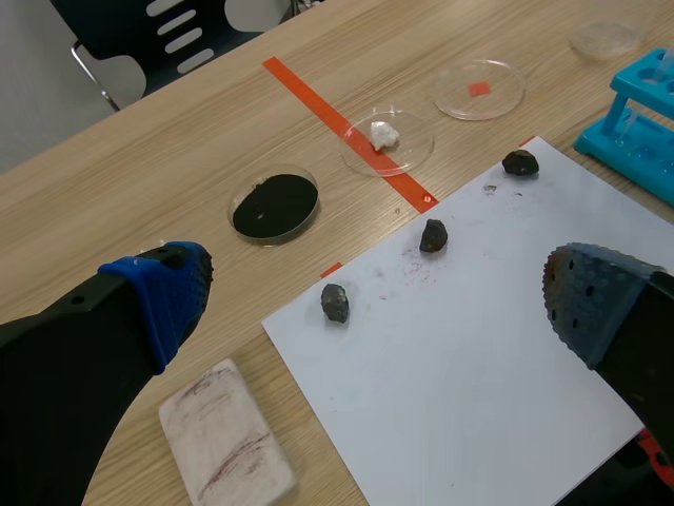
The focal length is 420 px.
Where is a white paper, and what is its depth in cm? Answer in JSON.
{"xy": [448, 394], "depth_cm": 27.4}
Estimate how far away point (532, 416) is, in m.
0.258
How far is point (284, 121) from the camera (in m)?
0.454
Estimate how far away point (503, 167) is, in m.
0.358
